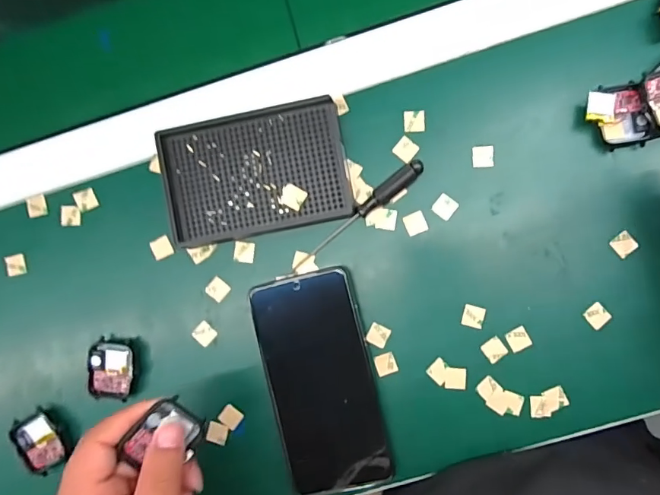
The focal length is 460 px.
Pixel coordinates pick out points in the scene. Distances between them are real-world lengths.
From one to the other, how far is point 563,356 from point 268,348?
0.723ft

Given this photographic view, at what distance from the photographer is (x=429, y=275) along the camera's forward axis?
1.146 feet

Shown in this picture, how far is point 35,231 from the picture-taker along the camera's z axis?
0.409 meters

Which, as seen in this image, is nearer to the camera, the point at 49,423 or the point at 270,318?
the point at 270,318

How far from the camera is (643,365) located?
31.2 centimetres

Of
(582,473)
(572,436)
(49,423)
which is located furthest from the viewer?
(49,423)

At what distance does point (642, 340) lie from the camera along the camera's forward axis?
1.033 ft

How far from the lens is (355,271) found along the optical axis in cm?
35.9

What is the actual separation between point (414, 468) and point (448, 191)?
0.211 metres

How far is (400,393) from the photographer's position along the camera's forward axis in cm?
34.8

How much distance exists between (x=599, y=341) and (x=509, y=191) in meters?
0.129

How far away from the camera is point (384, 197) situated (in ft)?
1.132

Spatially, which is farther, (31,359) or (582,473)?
(31,359)

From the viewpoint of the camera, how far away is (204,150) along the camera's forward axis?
0.367m

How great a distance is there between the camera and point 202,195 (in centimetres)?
36.7

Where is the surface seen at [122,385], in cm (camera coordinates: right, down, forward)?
(-15.9, 10.8, 38.3)

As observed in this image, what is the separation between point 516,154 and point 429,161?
6.6 centimetres

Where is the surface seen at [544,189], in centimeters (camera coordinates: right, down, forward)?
(16.1, -4.3, 33.1)

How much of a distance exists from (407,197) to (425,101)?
0.075 meters

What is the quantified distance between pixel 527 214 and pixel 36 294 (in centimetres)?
39.9

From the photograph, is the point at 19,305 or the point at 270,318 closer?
the point at 270,318

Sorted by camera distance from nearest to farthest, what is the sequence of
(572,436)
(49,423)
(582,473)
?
1. (582,473)
2. (572,436)
3. (49,423)

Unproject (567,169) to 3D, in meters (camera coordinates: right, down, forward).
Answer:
(0.178, -0.058, 0.329)
